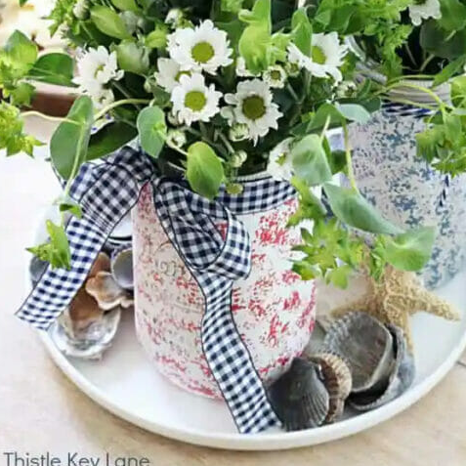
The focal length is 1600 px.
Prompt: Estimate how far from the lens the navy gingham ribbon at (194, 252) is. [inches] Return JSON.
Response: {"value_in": 38}

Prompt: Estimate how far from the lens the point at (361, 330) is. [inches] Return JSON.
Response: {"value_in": 43}

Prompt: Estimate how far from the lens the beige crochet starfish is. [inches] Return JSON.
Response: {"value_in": 43}

